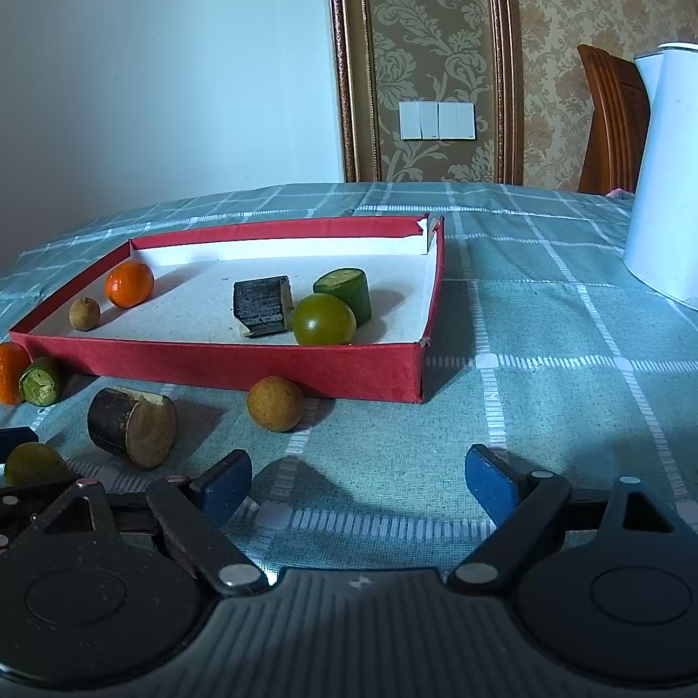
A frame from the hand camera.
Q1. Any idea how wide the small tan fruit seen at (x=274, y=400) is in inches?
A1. 1.0 inches.

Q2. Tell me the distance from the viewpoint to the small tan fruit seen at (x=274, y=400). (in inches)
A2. 6.9 inches.

